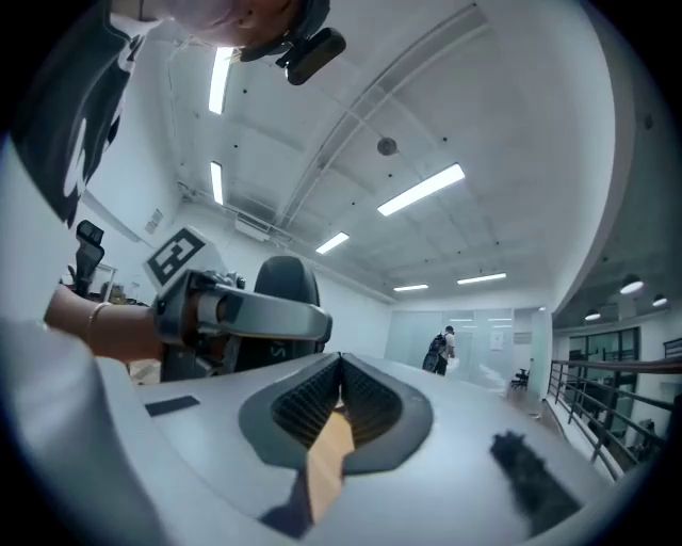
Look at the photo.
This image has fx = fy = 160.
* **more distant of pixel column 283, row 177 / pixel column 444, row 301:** Pixel column 444, row 301.
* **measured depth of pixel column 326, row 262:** 4.91 m.
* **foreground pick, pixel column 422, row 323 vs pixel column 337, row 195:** Pixel column 337, row 195.
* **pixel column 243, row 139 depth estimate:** 2.02 m.
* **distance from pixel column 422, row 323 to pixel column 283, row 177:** 6.18 m.
